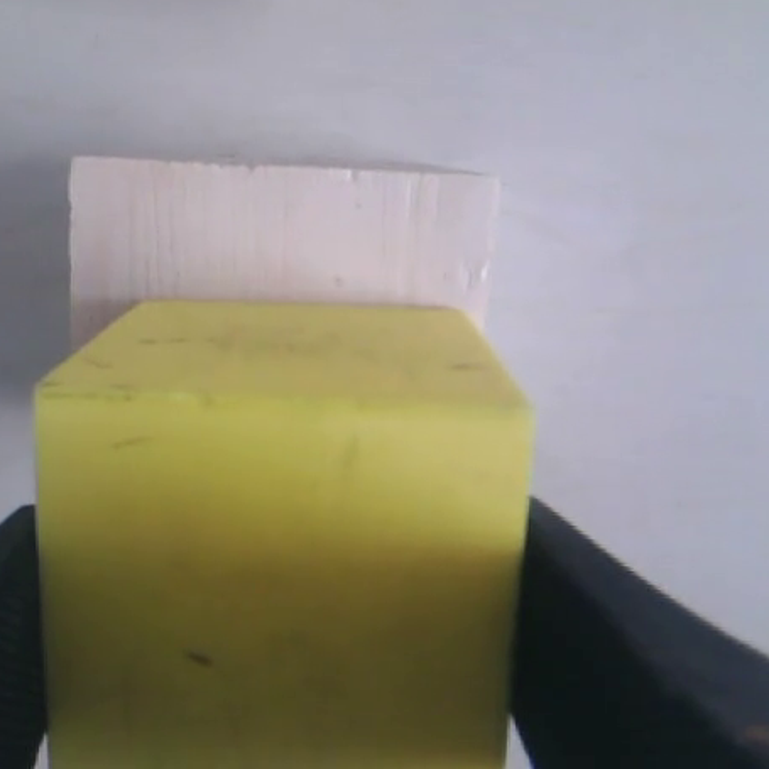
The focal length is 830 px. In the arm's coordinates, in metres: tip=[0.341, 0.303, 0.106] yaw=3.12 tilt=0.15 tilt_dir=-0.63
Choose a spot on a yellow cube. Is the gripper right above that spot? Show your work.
Yellow cube: at (286, 485)
Spot straight below the gripper: (277, 565)
Offset right in the picture ≈ 0.003 m
Offset up in the picture ≈ 0.023 m
Picture right, in the arm's axes = (cos(yaw), sin(yaw)) = (cos(3.12), sin(3.12)) = (-1.000, 0.022)
Picture up, in the arm's axes = (-sin(yaw), cos(yaw)) = (-0.022, -1.000)
Move = offset right × picture right + offset up × picture up = 0.003 × (-1.000, 0.022) + 0.023 × (-0.022, -1.000) = (-0.004, -0.023) m
Goal = tip + move = (0.341, 0.303) + (-0.004, -0.023) = (0.337, 0.280) m
Length of the move = √((-0.004)² + (-0.023)²) = 0.023 m
Lined up (within 0.02 m)? 0.023 ≥ 0.02, so no
